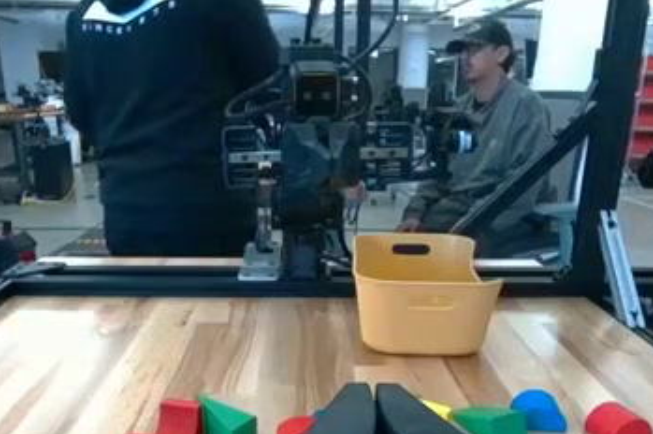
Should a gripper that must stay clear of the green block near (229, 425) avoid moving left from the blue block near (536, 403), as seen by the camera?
yes
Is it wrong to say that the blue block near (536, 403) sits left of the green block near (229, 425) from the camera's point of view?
yes
